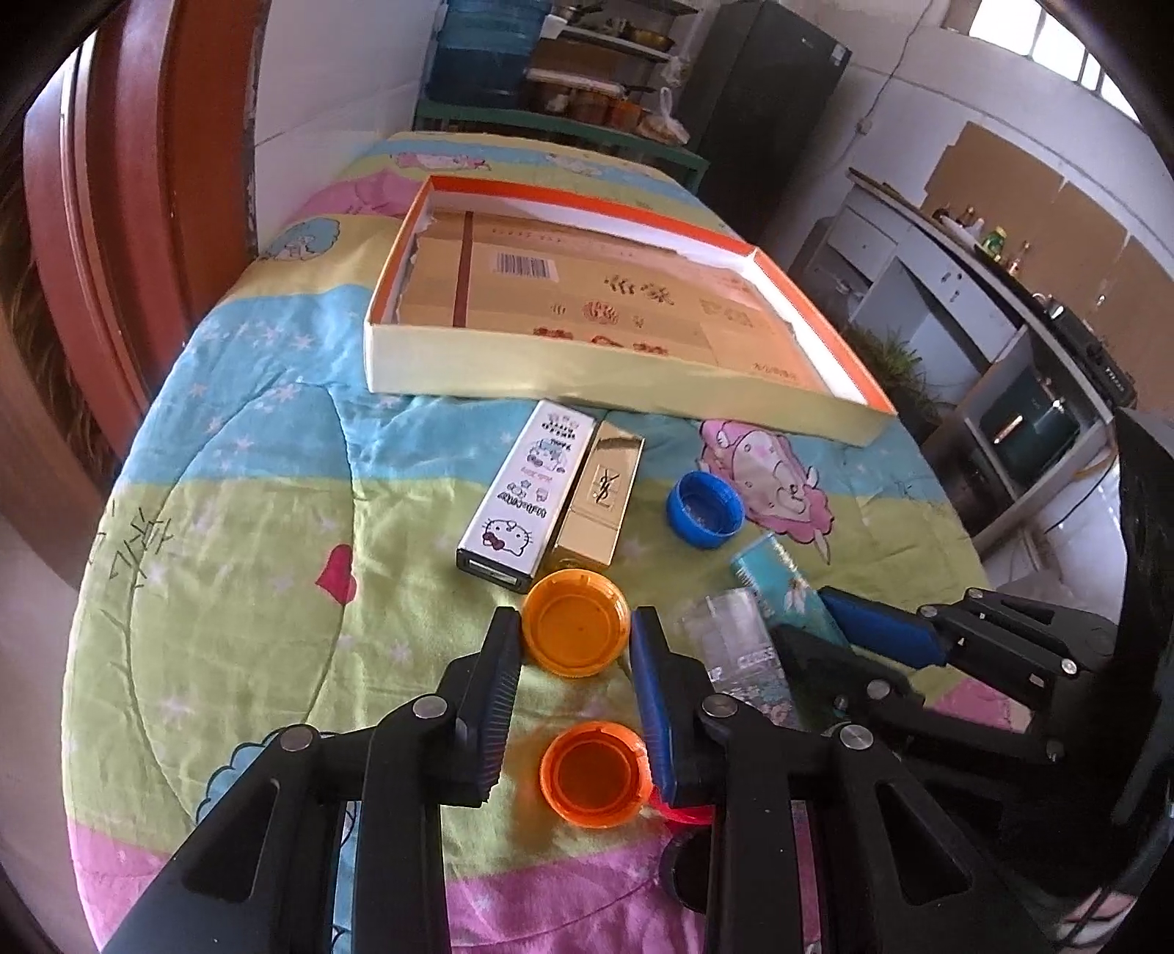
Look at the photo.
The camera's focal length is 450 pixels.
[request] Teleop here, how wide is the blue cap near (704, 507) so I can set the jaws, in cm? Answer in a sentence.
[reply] The width of the blue cap near (704, 507) is 3.1 centimetres.
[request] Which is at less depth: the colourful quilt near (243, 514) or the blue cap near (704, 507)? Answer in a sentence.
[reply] Looking at the colourful quilt near (243, 514) and the blue cap near (704, 507), what sits nearer the lens is the colourful quilt.
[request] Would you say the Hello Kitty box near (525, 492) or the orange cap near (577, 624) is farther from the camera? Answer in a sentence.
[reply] Of the pair the Hello Kitty box near (525, 492) and the orange cap near (577, 624), the one farther out is the Hello Kitty box.
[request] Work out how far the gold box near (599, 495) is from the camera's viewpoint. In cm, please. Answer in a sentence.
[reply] The depth of the gold box near (599, 495) is 15.2 centimetres.
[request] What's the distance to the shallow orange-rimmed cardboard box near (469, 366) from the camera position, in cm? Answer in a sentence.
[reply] The shallow orange-rimmed cardboard box near (469, 366) has a depth from the camera of 16.6 centimetres.
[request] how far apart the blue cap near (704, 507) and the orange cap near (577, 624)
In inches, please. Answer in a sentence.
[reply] In the real scene, the blue cap near (704, 507) and the orange cap near (577, 624) are separated by 3.3 inches, point to point.
